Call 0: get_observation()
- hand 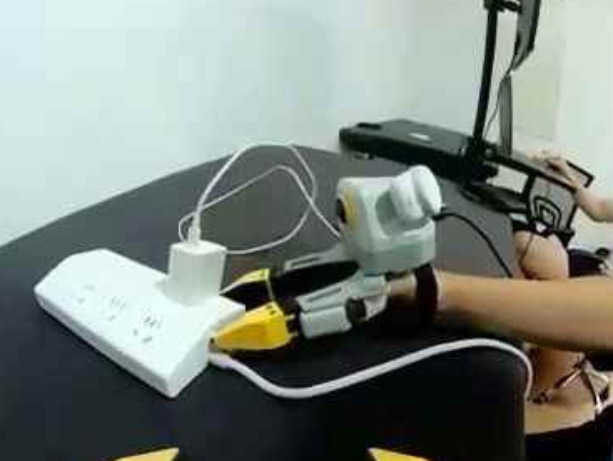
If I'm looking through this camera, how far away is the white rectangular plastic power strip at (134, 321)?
Looks like 0.245 m.
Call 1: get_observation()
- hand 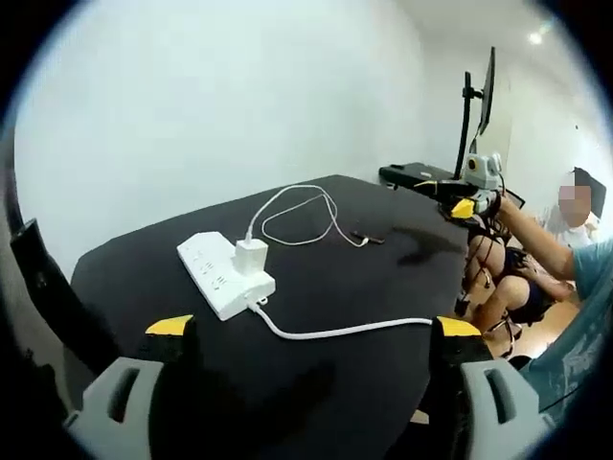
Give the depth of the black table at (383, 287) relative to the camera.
Somewhere near 0.324 m.
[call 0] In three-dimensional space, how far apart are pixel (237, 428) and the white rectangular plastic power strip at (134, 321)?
Just about 0.116 m.
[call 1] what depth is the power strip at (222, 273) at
Estimated at 0.282 m.
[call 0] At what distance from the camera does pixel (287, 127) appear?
It's about 1.136 m away.
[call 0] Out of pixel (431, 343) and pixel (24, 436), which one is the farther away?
Pixel (431, 343) is farther.
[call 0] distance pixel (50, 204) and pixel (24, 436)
About 0.450 m apart.
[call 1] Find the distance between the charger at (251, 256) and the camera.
The depth is 0.281 m.
